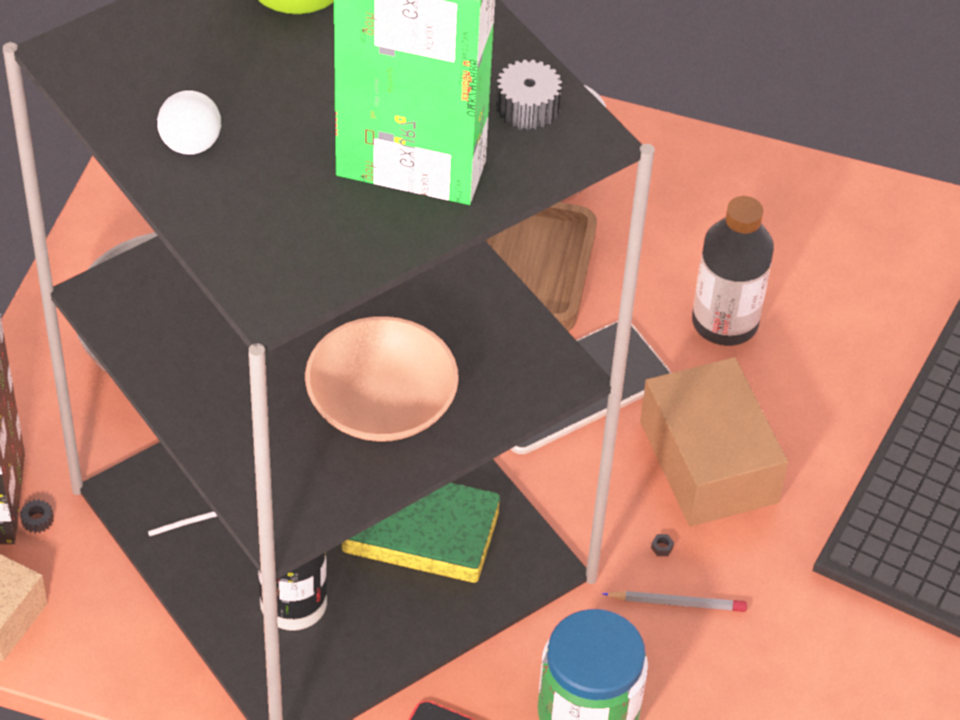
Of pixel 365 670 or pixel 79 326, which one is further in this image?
pixel 365 670

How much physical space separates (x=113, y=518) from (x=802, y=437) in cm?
57.6

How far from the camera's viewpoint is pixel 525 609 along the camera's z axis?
2.017m

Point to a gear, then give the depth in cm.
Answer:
[33,510], 206.0 cm

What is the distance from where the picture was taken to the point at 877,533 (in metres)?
2.063

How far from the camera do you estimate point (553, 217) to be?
2.275 metres

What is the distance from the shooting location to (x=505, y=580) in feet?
6.671

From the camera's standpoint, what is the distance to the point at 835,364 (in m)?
2.190

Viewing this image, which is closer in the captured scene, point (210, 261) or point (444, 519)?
point (210, 261)

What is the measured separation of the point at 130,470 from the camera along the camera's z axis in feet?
6.842

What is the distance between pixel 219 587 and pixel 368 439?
29.8 centimetres

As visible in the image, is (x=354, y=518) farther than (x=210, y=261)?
Yes

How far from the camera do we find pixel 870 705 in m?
1.984

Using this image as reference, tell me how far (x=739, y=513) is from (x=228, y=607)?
42.4 centimetres

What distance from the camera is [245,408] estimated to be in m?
1.817

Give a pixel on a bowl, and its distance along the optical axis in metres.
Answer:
(381, 378), 1.833 metres

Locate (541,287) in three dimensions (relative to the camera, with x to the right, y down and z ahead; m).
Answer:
(0.054, -0.063, 2.227)

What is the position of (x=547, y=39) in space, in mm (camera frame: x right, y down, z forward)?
(98, -465, 3701)

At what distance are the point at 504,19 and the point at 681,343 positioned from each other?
553mm
